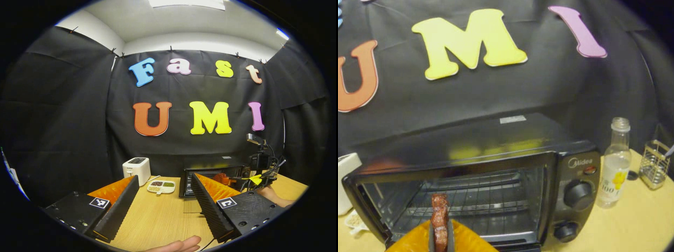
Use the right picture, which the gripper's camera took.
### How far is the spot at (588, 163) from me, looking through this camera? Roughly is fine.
Approx. 0.18 m

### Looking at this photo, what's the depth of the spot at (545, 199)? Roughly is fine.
Approx. 0.19 m

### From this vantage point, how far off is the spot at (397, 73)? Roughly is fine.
Approx. 0.53 m

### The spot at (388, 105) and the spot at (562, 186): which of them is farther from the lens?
The spot at (388, 105)

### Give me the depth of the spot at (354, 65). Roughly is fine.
Approx. 0.48 m

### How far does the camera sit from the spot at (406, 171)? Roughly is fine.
Approx. 0.17 m

